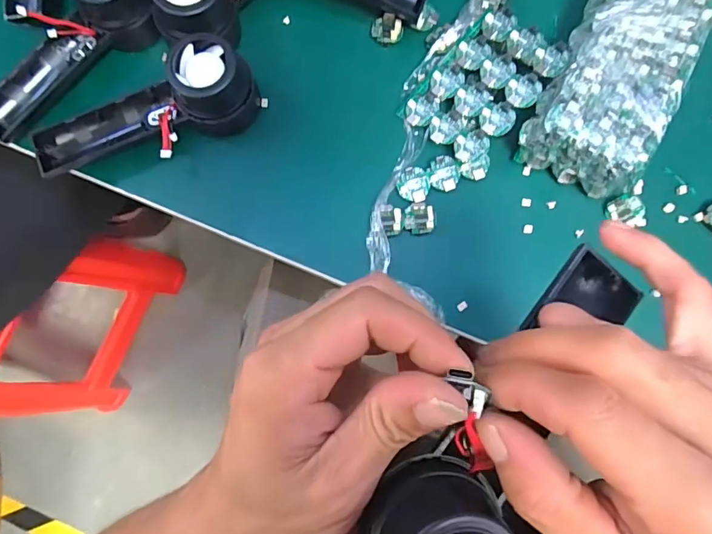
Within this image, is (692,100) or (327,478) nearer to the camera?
(327,478)

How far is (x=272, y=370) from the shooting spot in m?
0.164

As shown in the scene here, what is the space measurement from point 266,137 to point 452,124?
0.142 m

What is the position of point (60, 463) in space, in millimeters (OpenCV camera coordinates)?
(-632, 419, 1010)

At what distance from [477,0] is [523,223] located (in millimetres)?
173

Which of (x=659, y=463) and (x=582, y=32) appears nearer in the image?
(x=659, y=463)

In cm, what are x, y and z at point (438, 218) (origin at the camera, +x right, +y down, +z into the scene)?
(6.0, -3.6, 33.9)

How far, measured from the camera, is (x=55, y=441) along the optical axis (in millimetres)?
1029

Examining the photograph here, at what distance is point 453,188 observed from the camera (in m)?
0.339

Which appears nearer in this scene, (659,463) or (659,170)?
(659,463)

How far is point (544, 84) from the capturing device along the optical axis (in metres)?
0.325

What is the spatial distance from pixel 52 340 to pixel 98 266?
1.142 ft

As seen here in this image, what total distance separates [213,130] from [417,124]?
0.155m

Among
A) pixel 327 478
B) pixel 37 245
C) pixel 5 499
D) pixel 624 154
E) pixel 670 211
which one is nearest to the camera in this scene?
pixel 327 478

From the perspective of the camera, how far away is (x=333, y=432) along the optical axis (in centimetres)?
17.4

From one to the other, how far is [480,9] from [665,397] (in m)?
0.308

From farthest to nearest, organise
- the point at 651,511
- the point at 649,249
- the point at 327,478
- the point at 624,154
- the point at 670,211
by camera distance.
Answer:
1. the point at 670,211
2. the point at 624,154
3. the point at 649,249
4. the point at 327,478
5. the point at 651,511

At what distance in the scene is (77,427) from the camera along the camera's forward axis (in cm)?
105.0

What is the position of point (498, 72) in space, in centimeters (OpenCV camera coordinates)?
(10.3, -14.1, 33.2)

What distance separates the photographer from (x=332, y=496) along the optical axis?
0.540ft

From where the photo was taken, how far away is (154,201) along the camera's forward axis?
0.353 m

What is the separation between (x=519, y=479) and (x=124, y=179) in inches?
13.02

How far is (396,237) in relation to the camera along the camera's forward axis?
33.8 centimetres
